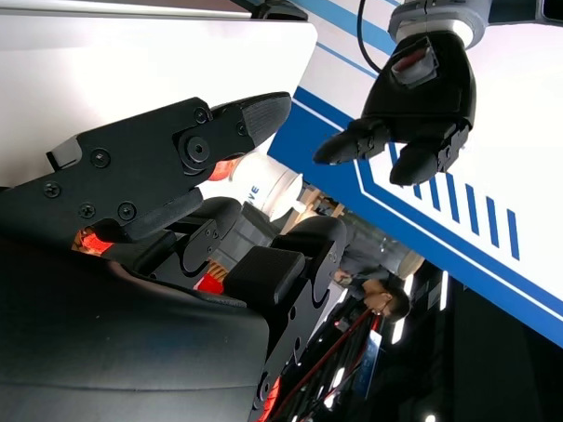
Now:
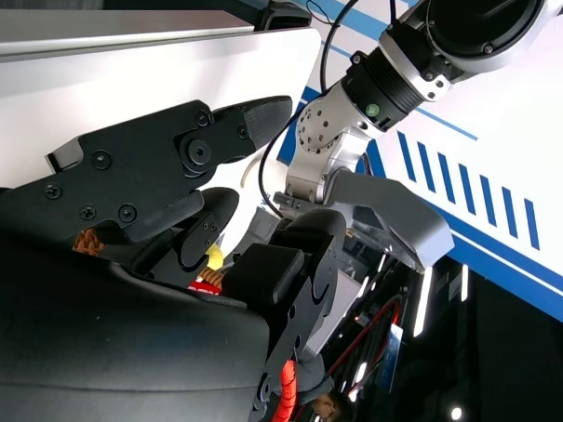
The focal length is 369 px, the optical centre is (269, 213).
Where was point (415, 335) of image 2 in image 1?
[393, 341]
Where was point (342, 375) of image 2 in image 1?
[320, 380]
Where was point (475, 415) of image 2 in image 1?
[448, 421]
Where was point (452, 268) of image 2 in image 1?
[433, 277]
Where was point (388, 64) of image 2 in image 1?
moved
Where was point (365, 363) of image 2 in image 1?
[342, 369]
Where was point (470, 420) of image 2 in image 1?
out of view
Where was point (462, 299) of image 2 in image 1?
[441, 308]
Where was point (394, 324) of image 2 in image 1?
[373, 331]
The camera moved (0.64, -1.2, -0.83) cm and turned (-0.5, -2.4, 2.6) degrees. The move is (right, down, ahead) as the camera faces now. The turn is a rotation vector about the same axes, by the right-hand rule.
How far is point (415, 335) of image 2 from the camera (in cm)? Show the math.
Same point in image 1: (393, 341)
Lens distortion: small
Without the rotation = (393, 341) rotated by (0.5, 2.4, -2.6) degrees = (416, 333)
Shift in y = 333 - 335 = -2 px, too small to triangulate
Estimated depth: about 449.9 cm
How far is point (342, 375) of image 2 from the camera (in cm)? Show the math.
Same point in image 1: (320, 380)
Lens distortion: small
Without the rotation = (320, 380) rotated by (0.5, 2.4, -2.6) degrees = (343, 374)
Shift in x = 343 - 342 = 1 px, too small to triangulate
Estimated depth: about 476.8 cm
